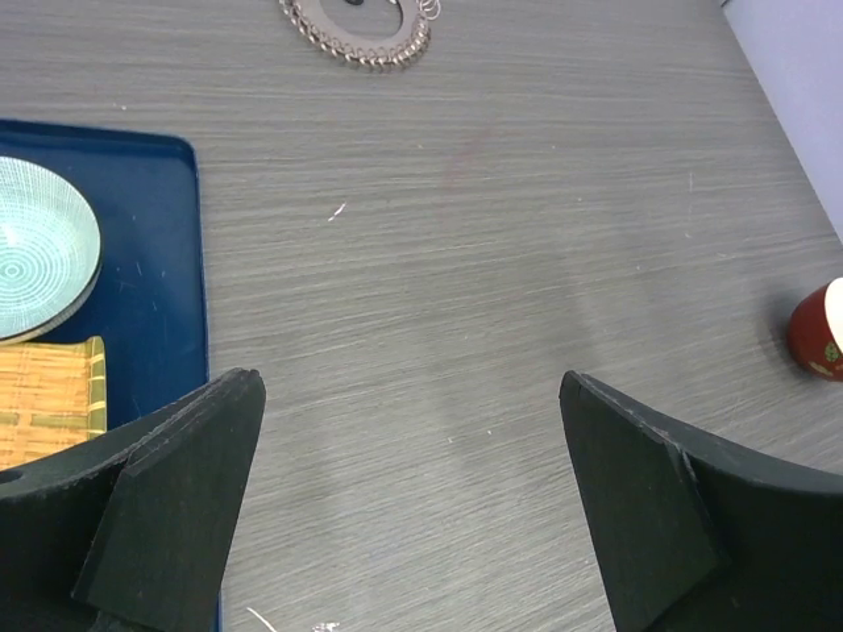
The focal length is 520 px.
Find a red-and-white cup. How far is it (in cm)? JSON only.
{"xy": [814, 329], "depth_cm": 51.8}
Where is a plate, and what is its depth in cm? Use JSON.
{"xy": [50, 246], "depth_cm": 29.5}
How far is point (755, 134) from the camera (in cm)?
68.5
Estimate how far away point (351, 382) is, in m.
0.38
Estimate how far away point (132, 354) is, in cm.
32.8
